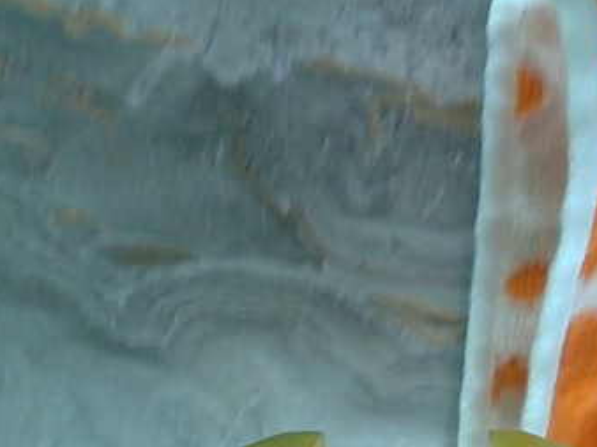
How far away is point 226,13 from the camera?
116 mm

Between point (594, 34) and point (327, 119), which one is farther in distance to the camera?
point (327, 119)

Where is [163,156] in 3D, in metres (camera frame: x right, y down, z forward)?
(-0.022, -0.011, 0.119)

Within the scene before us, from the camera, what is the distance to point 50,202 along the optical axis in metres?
0.12

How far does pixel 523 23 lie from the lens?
0.375 ft

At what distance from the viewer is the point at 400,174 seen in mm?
122

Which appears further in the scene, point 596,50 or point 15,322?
point 15,322

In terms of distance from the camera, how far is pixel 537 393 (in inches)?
4.80

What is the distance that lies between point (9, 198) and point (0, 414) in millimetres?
37

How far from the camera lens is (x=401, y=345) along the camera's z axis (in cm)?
12.8

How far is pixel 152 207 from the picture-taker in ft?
0.40

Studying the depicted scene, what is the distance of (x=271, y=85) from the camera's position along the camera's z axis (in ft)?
0.39

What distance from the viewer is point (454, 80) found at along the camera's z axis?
120 millimetres

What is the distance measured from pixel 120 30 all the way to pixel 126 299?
4.4cm

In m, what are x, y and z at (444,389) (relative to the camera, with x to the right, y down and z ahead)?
(0.028, 0.032, 0.130)

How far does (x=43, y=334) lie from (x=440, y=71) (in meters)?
0.08

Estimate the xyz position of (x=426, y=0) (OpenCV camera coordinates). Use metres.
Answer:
(0.022, -0.039, 0.118)

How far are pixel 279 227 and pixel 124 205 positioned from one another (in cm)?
2.6

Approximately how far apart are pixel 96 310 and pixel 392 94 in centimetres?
6.2

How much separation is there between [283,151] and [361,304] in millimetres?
31

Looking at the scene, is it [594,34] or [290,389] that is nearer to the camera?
[594,34]
